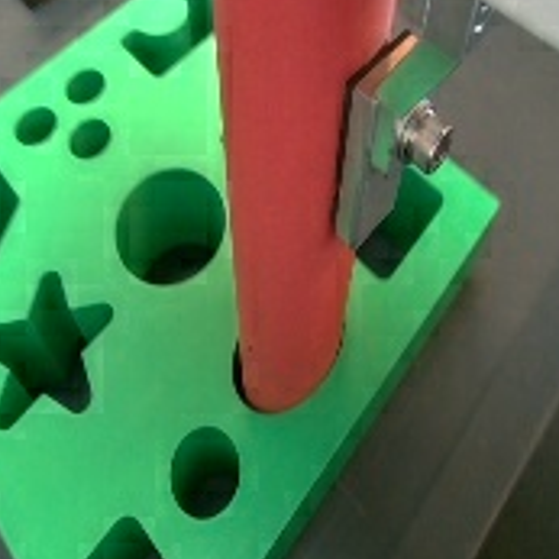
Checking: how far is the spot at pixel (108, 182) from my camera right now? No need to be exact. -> Estimated at 25 cm.
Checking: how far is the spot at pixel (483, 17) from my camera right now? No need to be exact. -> Estimated at 10 cm.
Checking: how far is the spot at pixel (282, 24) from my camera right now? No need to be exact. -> Estimated at 10 cm.
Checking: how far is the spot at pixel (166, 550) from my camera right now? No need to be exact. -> Estimated at 18 cm.
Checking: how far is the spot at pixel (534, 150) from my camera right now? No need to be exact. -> Estimated at 33 cm.
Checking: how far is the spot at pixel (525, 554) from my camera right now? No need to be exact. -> Estimated at 22 cm.
